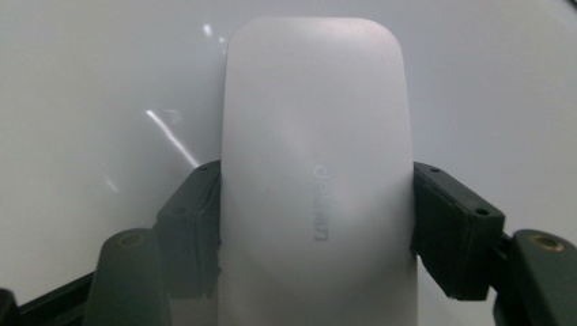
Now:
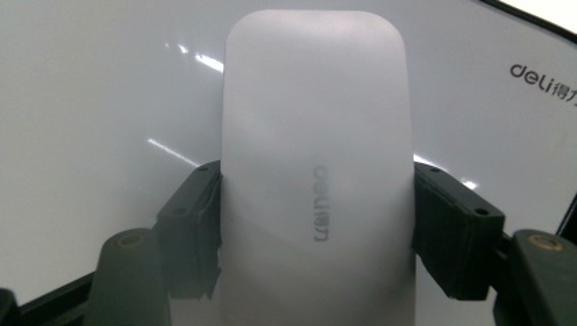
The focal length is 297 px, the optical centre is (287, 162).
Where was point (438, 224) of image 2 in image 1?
on the gripper
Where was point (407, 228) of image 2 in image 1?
moved
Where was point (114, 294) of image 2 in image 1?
on the gripper
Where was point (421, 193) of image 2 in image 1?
on the gripper
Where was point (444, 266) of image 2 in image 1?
on the gripper
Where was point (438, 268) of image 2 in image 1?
on the gripper
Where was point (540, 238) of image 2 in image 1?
on the gripper
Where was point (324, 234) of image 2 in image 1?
moved
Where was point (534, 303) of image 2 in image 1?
on the gripper
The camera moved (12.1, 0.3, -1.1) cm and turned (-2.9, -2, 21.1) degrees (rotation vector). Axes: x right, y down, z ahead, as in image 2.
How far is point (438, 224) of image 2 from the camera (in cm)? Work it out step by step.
In image 1: it moves with the camera, so can't triangulate
Depth by eye ≈ 7.8 cm
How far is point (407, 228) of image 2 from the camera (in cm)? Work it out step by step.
In image 1: it moved, so can't triangulate
Depth by eye ≈ 8.8 cm
